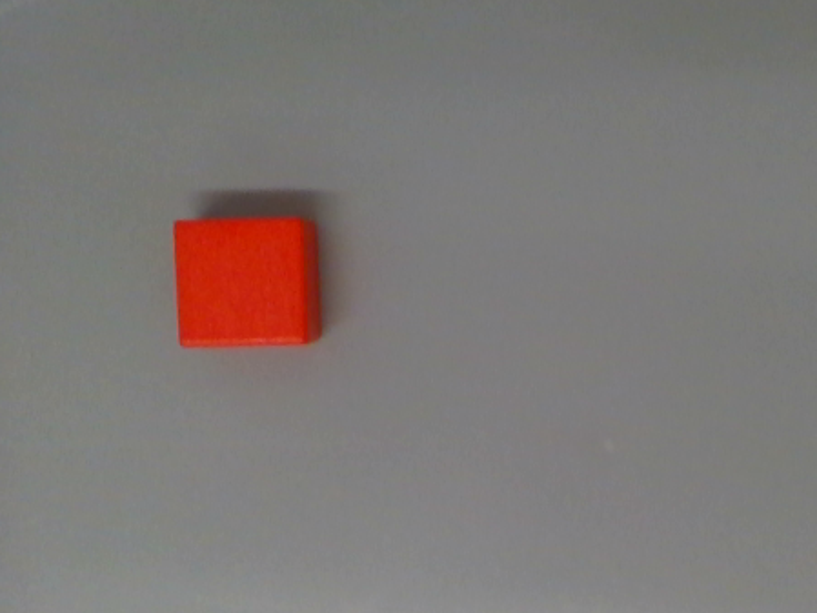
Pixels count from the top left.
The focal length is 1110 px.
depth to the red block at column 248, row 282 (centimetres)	38.5
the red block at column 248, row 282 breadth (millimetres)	48
